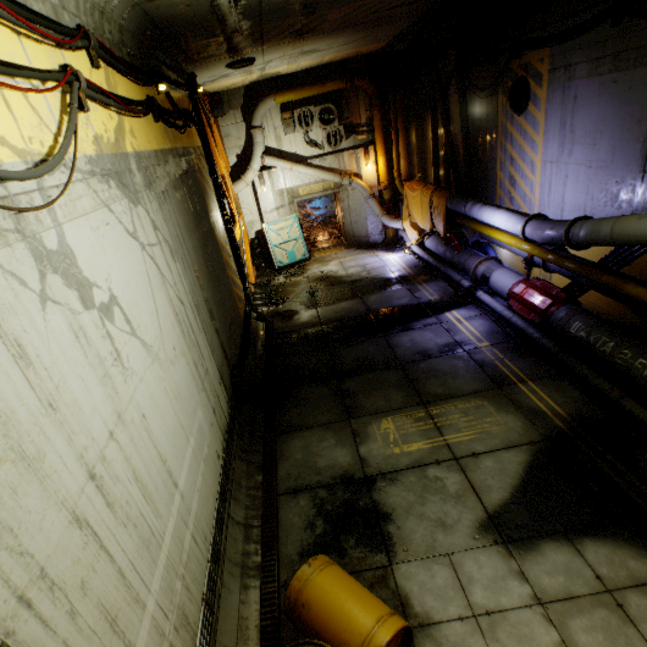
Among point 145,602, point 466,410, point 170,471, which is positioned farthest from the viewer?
point 466,410

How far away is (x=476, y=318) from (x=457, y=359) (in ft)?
6.72

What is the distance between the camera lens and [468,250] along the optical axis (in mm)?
12815

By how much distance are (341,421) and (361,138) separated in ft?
43.6

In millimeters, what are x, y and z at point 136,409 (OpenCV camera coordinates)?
(-1793, 824, 3576)

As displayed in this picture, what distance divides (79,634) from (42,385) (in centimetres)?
156

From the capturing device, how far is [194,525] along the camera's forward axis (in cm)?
431

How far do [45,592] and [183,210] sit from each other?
20.4 ft

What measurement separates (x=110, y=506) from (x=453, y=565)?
166 inches

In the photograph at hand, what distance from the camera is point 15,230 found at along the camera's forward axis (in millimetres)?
2502

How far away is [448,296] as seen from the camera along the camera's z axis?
12.0m

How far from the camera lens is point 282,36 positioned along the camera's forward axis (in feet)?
30.6

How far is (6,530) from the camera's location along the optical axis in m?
1.90

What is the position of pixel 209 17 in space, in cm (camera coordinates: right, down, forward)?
(-198, -523, 679)

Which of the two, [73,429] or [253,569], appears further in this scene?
[253,569]

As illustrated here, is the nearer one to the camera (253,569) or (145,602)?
(145,602)

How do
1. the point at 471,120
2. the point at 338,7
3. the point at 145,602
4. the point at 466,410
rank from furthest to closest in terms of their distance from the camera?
the point at 471,120, the point at 338,7, the point at 466,410, the point at 145,602

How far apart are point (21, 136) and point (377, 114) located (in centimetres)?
1537

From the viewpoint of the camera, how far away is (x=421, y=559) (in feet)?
16.6

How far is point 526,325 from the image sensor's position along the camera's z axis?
30.0ft

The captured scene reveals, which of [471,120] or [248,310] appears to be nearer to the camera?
[248,310]

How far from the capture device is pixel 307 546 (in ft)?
17.9

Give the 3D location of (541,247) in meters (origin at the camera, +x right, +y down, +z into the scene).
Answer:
(4.79, -1.67, 9.11)
